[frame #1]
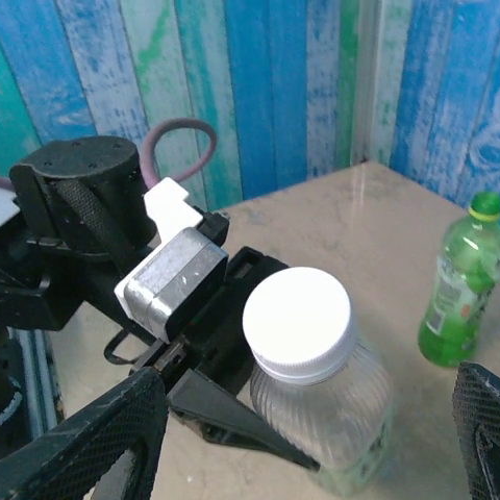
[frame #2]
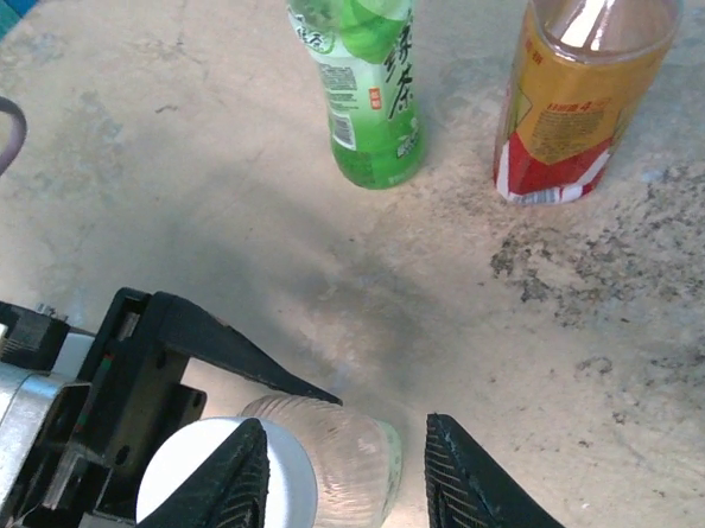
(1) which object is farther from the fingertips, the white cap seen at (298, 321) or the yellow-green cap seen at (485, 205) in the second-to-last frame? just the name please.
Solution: yellow-green cap
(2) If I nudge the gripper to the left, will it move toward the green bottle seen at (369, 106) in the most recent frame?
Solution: no
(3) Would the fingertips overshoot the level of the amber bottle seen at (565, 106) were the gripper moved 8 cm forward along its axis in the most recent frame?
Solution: no
